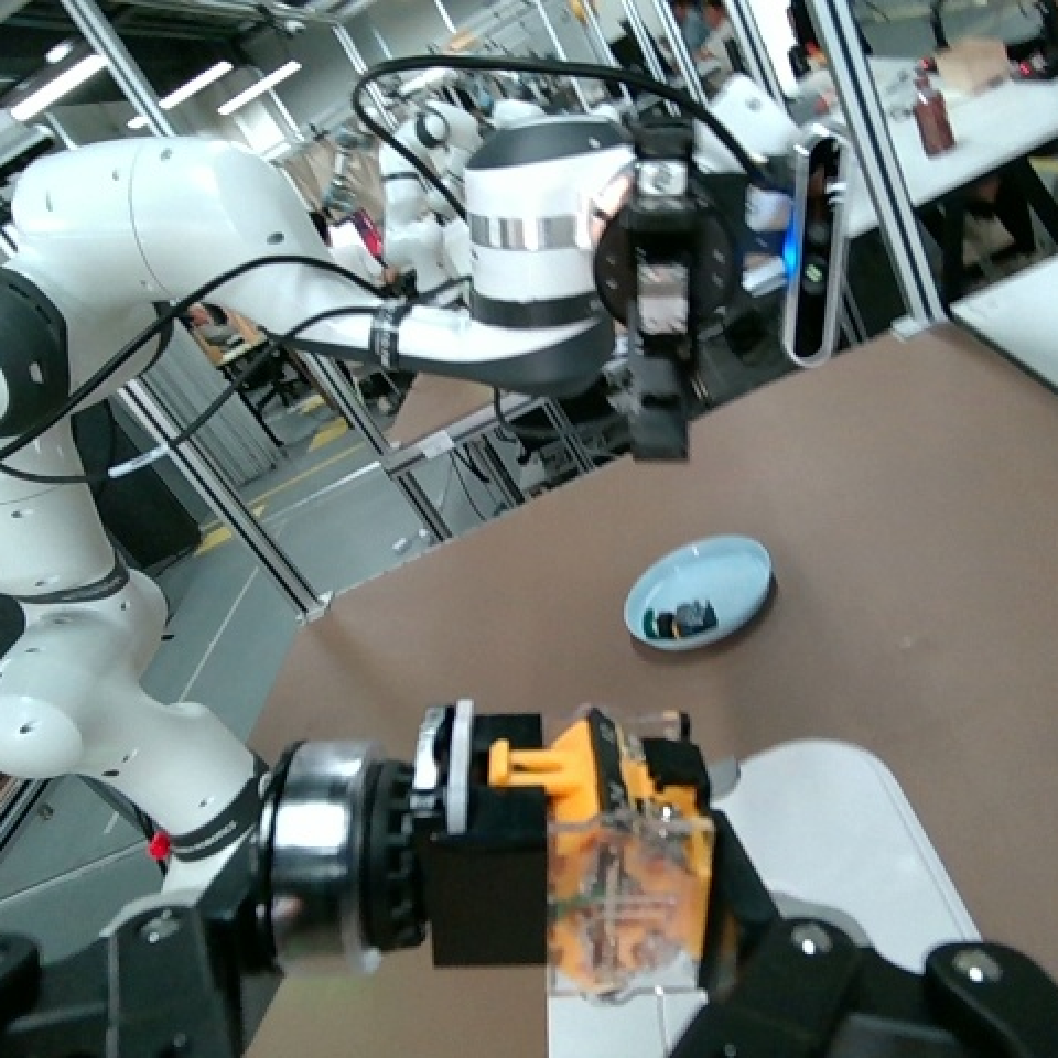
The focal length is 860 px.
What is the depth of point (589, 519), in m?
1.334
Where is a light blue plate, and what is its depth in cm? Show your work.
Position in the image: (699, 591)
Endpoints: (628, 629), (770, 558)
Size in the image = sqrt((770 - 628)^2 + (629 - 558)^2) = 159 px
Actual size ≈ 18.5 cm
Distance from the camera = focal length * actual size / size in the image = 860 * 18.5 / 159 = 100.1 cm
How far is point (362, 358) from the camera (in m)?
0.554
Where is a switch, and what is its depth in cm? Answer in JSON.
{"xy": [602, 871], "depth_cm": 12.0}
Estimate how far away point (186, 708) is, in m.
0.846
